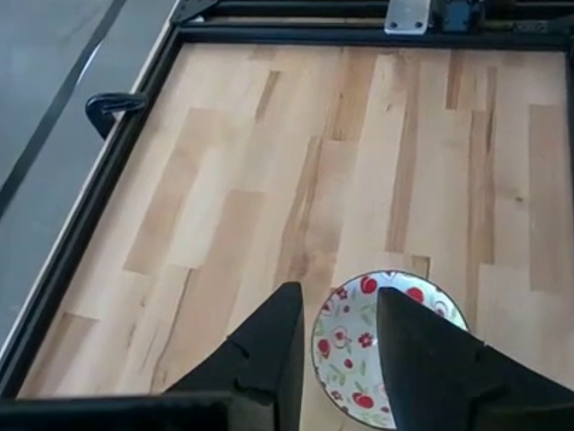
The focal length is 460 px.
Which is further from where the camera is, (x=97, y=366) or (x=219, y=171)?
(x=219, y=171)

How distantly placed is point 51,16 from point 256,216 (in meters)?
2.381

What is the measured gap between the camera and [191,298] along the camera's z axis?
1.488 feet

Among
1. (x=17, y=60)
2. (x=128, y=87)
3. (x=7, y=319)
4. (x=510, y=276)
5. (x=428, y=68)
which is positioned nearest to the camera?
(x=510, y=276)

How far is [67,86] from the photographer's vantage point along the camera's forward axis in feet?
6.674

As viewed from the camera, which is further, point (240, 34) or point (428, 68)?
point (240, 34)

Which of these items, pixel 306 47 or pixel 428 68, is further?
pixel 306 47

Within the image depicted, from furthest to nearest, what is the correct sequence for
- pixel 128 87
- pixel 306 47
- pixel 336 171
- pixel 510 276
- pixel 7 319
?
pixel 128 87 → pixel 7 319 → pixel 306 47 → pixel 336 171 → pixel 510 276

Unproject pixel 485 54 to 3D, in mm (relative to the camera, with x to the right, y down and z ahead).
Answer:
(235, -190, 538)

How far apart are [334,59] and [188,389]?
1.866 feet

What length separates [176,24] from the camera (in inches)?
25.34

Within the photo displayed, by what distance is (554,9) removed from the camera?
530mm

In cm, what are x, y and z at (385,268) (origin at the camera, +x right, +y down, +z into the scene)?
(9.3, 5.0, 43.0)

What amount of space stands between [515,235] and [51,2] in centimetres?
266.8

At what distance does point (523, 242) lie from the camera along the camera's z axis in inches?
16.43

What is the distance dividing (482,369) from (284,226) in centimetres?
40.9

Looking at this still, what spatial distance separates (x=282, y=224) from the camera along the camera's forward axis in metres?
0.476

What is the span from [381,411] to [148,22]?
7.226ft

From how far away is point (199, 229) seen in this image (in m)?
0.491

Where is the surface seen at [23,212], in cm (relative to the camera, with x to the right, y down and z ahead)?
(-96.8, -1.0, 171.5)

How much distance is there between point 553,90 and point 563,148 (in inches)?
3.13

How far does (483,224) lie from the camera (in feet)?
1.423

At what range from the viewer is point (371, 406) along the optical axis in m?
0.352
